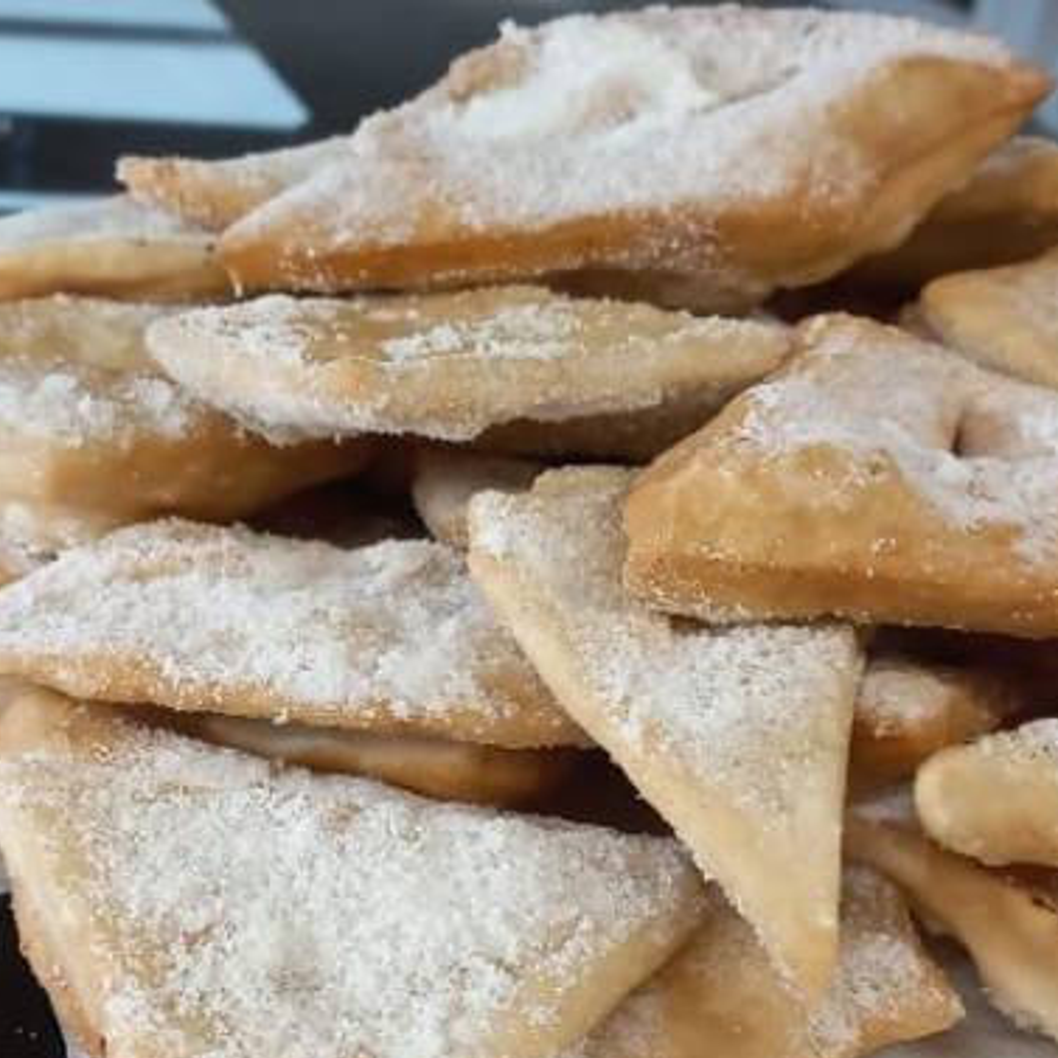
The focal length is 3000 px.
[INFO] the sugar dusted pastry at x=307, y=983 distance to camera: 31.1cm
